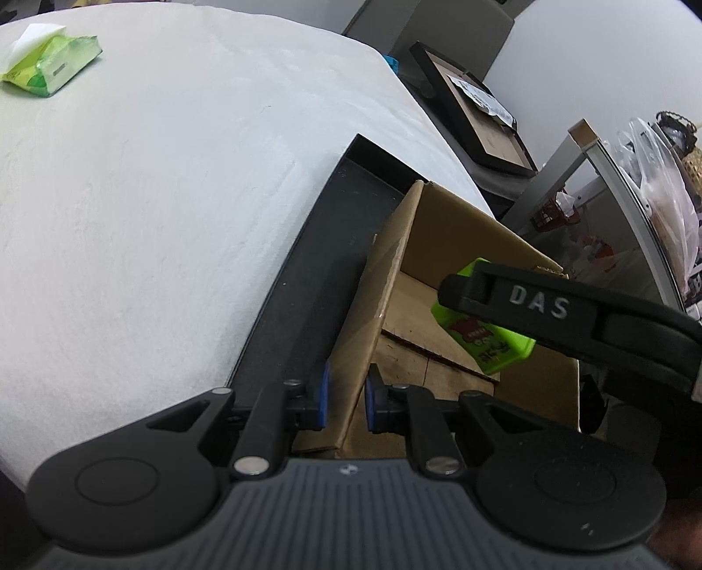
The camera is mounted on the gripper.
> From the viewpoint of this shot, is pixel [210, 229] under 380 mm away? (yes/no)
yes
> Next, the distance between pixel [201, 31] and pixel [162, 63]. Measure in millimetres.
The 3D distance between pixel [201, 31] and pixel [162, 63] comes to 129 mm.
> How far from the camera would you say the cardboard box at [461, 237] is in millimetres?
The cardboard box at [461, 237] sits 225 mm from the camera.
